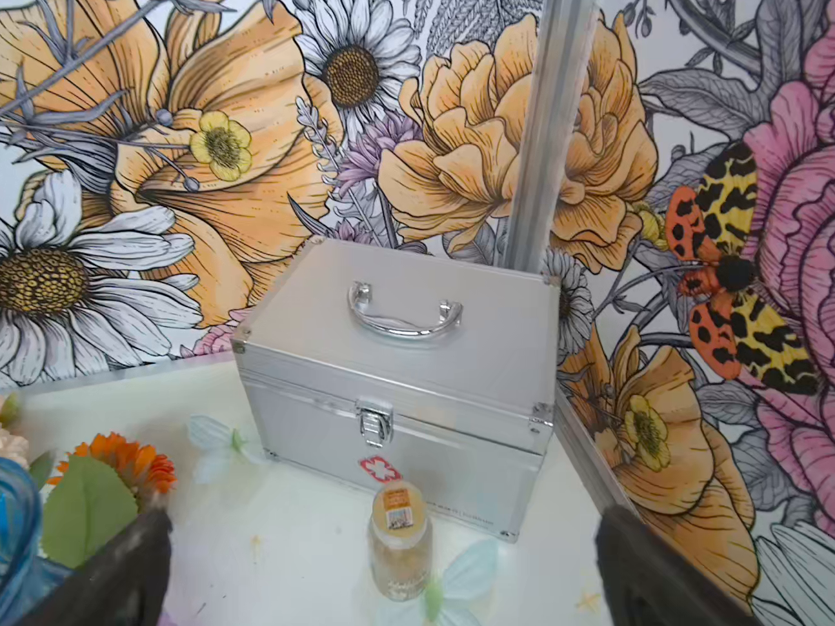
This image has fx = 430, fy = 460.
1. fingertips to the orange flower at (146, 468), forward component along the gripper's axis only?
To be level with the orange flower at (146, 468), the gripper must still advance 21.2 cm.
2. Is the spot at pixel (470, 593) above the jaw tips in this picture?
No.
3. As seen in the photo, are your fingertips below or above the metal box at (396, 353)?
The fingertips appear below the metal box at (396, 353) in the photo.
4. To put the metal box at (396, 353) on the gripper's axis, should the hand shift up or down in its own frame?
For pointing at the metal box at (396, 353), the required vertical shift in the end effector's frame is down.
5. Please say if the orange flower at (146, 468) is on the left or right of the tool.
To center on the orange flower at (146, 468), the arm must translate left.
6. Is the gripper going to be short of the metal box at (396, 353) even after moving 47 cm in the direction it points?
no
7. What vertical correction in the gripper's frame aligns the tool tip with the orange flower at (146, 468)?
In the tool frame, the vertical correction needed to align with the orange flower at (146, 468) is 22.7 cm down.
